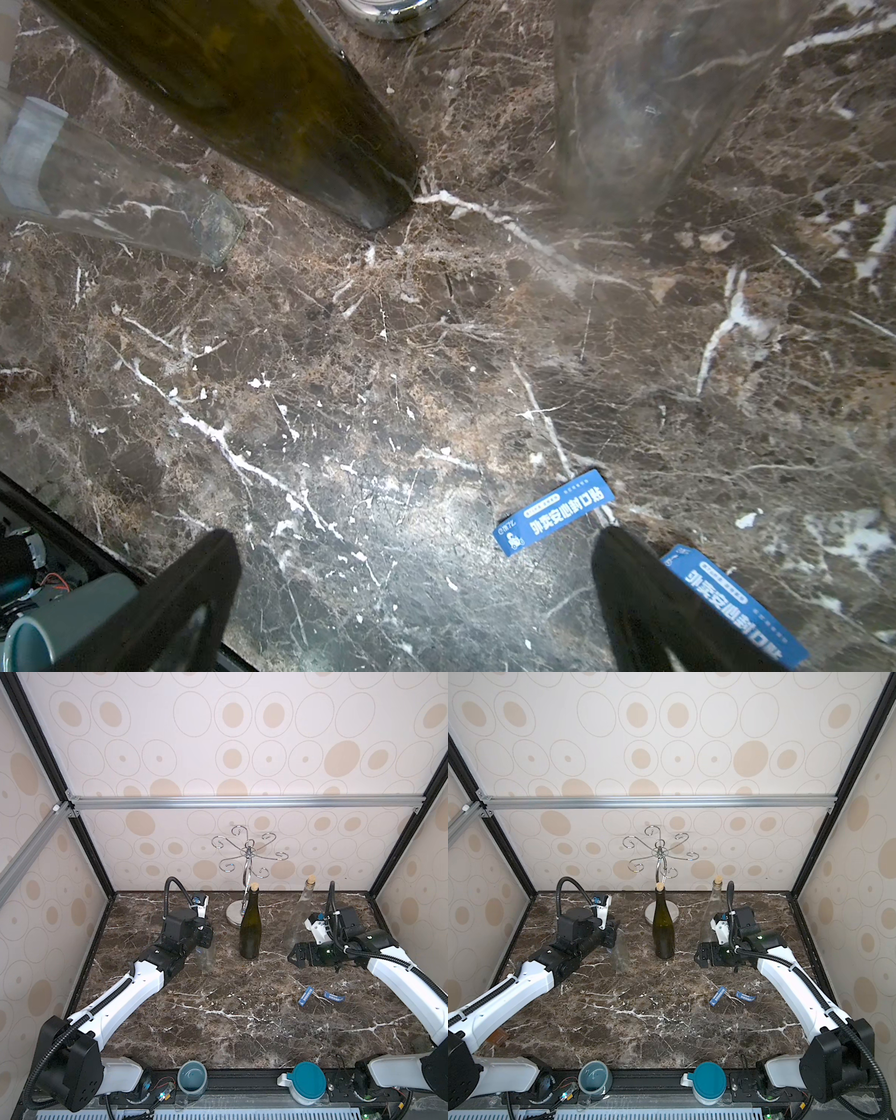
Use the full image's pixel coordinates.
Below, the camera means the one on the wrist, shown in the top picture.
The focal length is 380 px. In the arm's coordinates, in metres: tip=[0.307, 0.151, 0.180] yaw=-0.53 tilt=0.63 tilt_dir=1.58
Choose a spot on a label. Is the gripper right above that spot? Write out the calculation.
Label: pixel (27, 155)
Where the gripper would land: (506, 431)
Offset right in the picture ≈ -0.252 m
Offset up in the picture ≈ 0.153 m
Picture right, in the arm's axes = (cos(yaw), sin(yaw)) = (cos(-0.53), sin(-0.53)) = (0.863, -0.506)
Picture up, in the arm's axes = (-sin(yaw), cos(yaw)) = (0.506, 0.863)
Move = offset right × picture right + offset up × picture up = -0.252 × (0.863, -0.506) + 0.153 × (0.506, 0.863) = (-0.140, 0.260) m
Target = tip + move = (0.307, 0.151) + (-0.140, 0.260) = (0.167, 0.411) m
Length of the move = √((-0.140)² + 0.260²) = 0.295 m
Lined up (within 0.02 m)? 0.295 ≥ 0.02, so no
